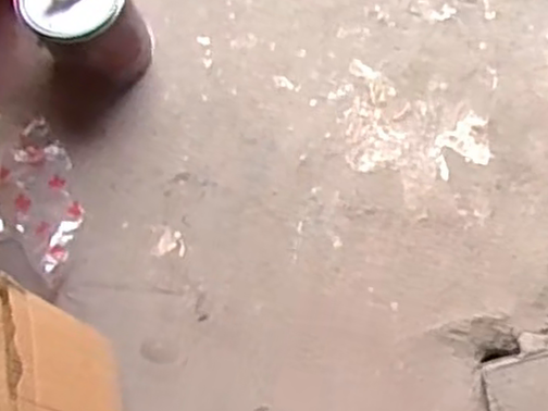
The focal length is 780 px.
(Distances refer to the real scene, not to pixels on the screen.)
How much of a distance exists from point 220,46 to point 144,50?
13.1 centimetres

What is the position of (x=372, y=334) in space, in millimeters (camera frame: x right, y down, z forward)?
(158, 204, 1218)

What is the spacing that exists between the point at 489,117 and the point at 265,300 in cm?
48.7

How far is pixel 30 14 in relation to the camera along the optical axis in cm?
129.2

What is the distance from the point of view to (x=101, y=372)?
117.8 centimetres

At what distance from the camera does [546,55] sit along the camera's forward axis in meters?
1.34

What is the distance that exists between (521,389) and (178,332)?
547mm

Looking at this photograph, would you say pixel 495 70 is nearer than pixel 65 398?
No

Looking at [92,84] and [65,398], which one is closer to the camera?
[65,398]

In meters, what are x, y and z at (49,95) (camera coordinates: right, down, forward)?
(-0.382, -0.188, 1.454)

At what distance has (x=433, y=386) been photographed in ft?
3.87

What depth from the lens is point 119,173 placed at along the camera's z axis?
1.39 metres

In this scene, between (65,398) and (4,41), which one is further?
(4,41)

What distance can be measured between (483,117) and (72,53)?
2.290 feet

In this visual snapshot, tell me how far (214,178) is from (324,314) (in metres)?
0.30

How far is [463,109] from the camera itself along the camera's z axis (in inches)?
52.04

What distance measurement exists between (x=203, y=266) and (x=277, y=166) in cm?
20.7

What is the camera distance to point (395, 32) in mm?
1405

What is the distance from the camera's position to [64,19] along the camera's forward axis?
4.268ft

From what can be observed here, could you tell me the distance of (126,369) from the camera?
1.24 metres

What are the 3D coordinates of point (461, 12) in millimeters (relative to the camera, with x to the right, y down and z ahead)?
(340, -345, 1401)
